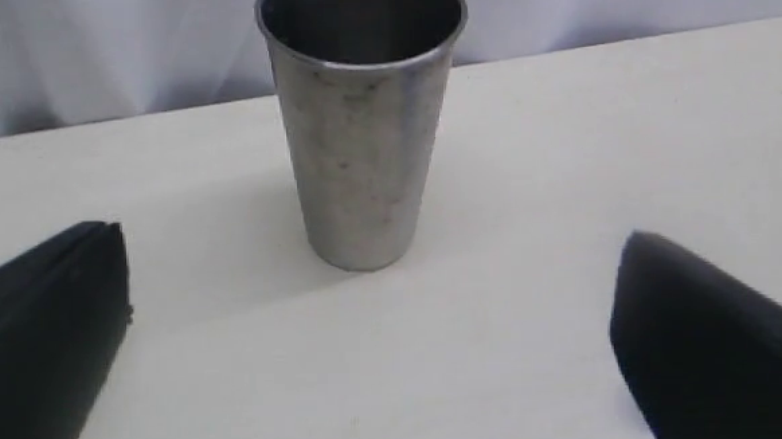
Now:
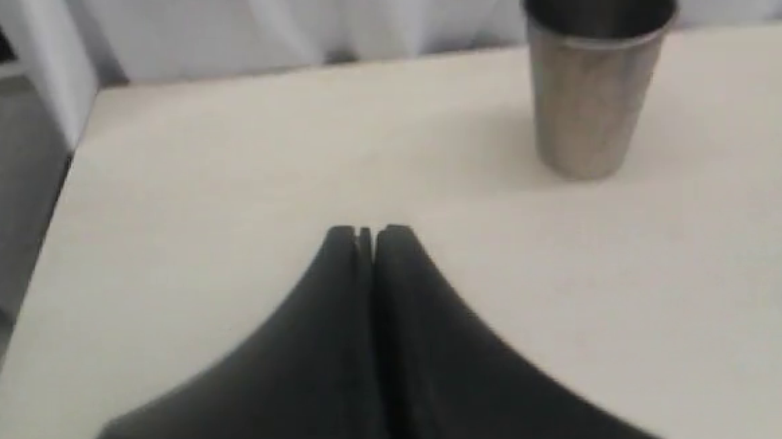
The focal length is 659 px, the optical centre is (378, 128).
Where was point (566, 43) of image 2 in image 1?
[320, 69]
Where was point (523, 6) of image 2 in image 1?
[261, 19]
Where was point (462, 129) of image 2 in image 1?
[210, 209]
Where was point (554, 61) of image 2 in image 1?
[308, 98]
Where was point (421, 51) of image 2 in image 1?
[150, 109]
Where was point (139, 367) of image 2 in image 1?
out of view
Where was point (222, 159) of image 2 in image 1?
out of view
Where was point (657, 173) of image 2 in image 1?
[459, 244]
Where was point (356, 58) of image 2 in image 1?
[56, 124]
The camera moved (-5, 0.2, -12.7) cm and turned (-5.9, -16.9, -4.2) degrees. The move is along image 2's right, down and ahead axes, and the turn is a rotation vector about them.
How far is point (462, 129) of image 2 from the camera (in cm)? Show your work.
Match in image 1: (210, 209)
Lens distortion: small
Corrected for the turn = (210, 209) rotated by (5.9, 16.9, 4.2) degrees = (406, 134)
Parallax in x = 406 - 462 = -56 px
Pixels from centre = 406 - 378 = 28 px
Depth = (focal length * move right - pixels from centre * move ahead) / parallax = (659 * (-5) - 28 * (-12.7)) / (-56) = (-3295 - (-355.6)) / (-56) = -2939.4 / (-56) = 52.5 cm
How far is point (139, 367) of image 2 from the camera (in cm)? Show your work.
Match in image 1: out of view, so can't triangulate
Depth by eye ≈ 42.1 cm
